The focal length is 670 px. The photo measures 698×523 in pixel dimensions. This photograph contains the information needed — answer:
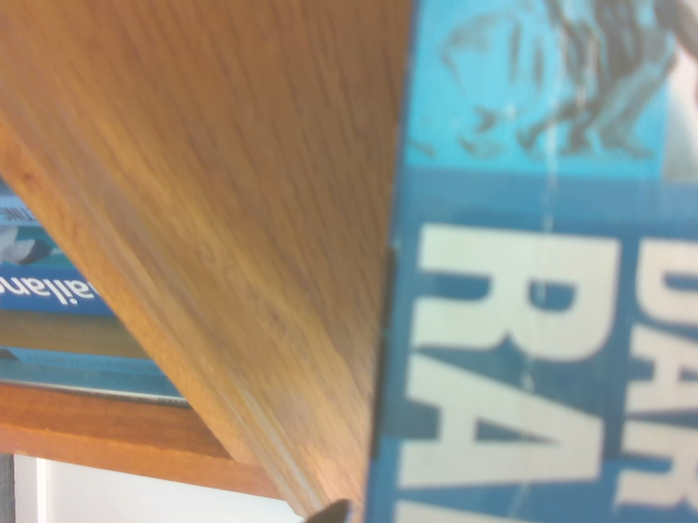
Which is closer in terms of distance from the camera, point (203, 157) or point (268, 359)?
point (203, 157)

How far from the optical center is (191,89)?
0.091 m

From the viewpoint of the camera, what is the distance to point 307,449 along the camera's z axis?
0.637 ft

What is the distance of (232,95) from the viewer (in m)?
0.089

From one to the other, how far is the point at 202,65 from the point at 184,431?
22.2cm

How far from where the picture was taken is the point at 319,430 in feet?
0.587

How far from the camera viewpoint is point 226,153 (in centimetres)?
9.9

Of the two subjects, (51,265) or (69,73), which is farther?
(51,265)

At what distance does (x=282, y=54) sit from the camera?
8.1cm

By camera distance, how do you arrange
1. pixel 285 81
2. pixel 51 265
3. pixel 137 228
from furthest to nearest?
1. pixel 51 265
2. pixel 137 228
3. pixel 285 81

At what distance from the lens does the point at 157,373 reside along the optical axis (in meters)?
0.296

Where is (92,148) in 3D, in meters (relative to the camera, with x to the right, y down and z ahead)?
(-0.042, -0.019, 0.110)

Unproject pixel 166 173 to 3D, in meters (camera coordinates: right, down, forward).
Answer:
(-0.029, -0.014, 0.108)

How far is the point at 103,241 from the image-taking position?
150 mm

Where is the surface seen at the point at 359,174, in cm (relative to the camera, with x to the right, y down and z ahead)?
(0.1, -1.2, 9.4)

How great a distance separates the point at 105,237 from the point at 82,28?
66 mm

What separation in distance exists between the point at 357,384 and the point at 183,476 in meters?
0.173

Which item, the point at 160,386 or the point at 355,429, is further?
the point at 160,386

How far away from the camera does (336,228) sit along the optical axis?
4.14 inches

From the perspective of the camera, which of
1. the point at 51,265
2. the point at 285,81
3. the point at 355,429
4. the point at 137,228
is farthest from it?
the point at 51,265

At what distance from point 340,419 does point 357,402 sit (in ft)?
0.047

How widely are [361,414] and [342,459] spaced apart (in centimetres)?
3.5

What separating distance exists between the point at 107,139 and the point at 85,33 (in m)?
0.020
